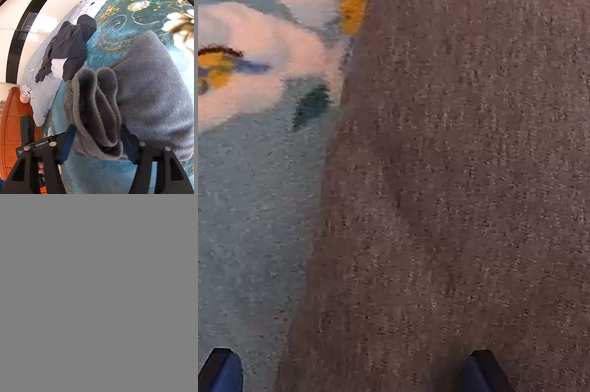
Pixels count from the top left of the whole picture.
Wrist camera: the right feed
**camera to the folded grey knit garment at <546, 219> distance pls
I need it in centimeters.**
I'd estimate 12.8cm.

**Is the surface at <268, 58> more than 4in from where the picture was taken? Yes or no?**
yes

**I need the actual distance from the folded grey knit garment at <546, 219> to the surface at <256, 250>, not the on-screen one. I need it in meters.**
About 0.092m.

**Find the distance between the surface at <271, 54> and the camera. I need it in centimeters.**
Approximately 15.1cm.

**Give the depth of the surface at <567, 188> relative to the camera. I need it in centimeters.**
That's 13.0cm.

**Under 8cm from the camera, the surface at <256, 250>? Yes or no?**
no

